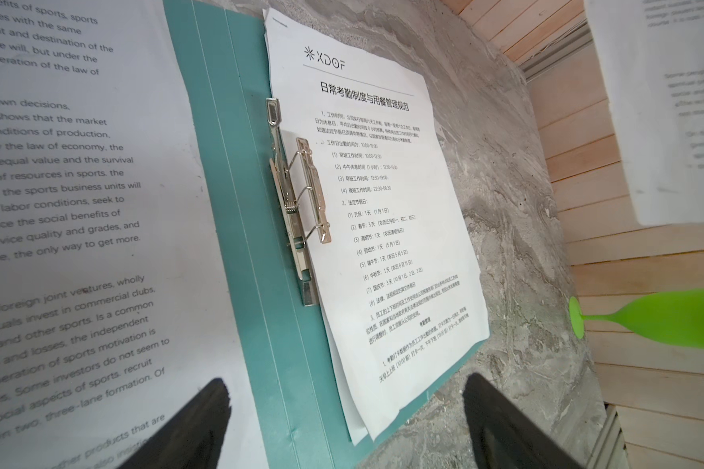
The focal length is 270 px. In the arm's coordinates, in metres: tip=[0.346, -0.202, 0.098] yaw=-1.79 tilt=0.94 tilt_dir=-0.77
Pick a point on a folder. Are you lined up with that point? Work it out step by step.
Folder: at (239, 239)
Where the gripper would land if lowered vertically: (261, 363)
Gap right in the picture ≈ -0.020 m
Gap up in the picture ≈ 0.068 m
Picture right, in the arm's axes = (cos(yaw), sin(yaw)) = (cos(-1.79), sin(-1.79)) = (-0.217, -0.976)
Picture up, in the arm's axes = (-sin(yaw), cos(yaw)) = (0.976, -0.217)
Move = gap right · picture right + gap up · picture up = -0.020 · (-0.217, -0.976) + 0.068 · (0.976, -0.217) = (0.071, 0.005) m
Goal = tip + move = (0.346, -0.202) + (0.071, 0.005) = (0.417, -0.197) m
Distance to move = √(0.071² + 0.005²) = 0.071 m
Lined up (within 0.02 m)? 0.071 ≥ 0.02, so no
